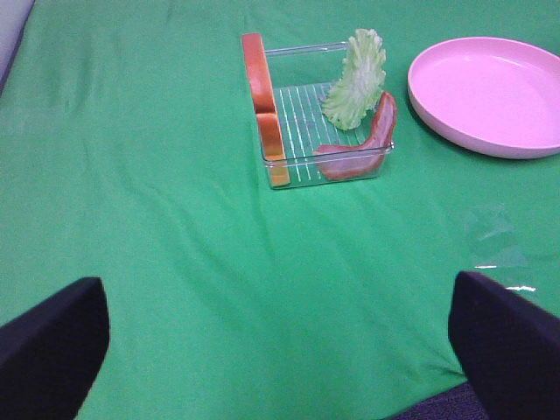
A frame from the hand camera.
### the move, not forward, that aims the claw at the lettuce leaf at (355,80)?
Right by 9.3 centimetres / up by 1.6 centimetres

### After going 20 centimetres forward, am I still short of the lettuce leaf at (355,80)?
Yep

